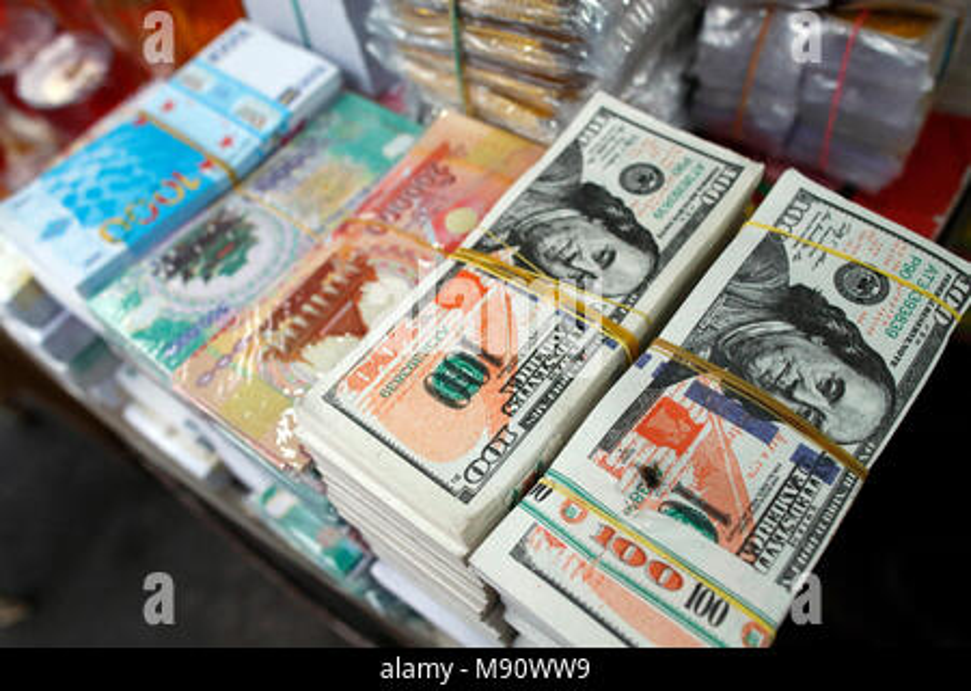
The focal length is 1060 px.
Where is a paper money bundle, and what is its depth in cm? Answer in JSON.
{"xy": [514, 340], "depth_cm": 31.8}
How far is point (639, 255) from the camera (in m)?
0.33
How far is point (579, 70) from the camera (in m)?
0.36
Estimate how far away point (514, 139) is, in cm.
39.1
